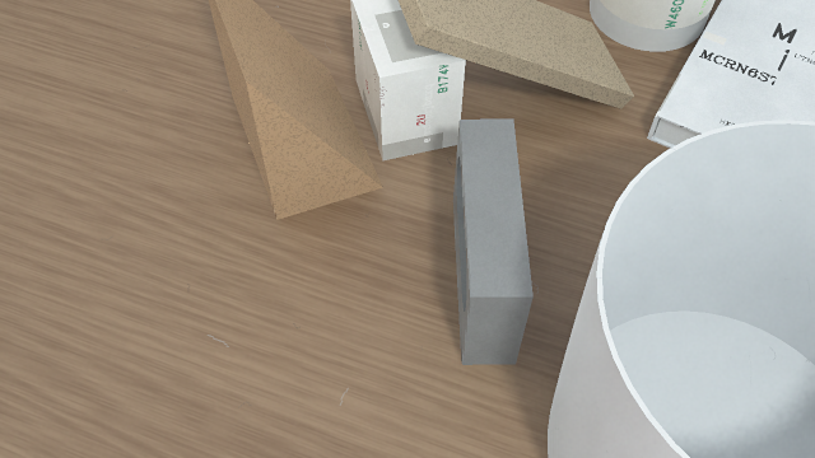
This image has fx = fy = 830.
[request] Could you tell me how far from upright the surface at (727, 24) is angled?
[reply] ~90 deg
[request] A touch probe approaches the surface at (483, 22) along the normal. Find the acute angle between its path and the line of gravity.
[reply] ~33 deg
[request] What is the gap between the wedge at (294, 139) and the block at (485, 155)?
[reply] ~1.3 inches
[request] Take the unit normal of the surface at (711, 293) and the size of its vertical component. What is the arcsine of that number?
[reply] ~3 deg
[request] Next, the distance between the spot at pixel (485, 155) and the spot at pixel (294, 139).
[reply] ~3.0 inches
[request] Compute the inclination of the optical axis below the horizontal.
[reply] ~56 deg
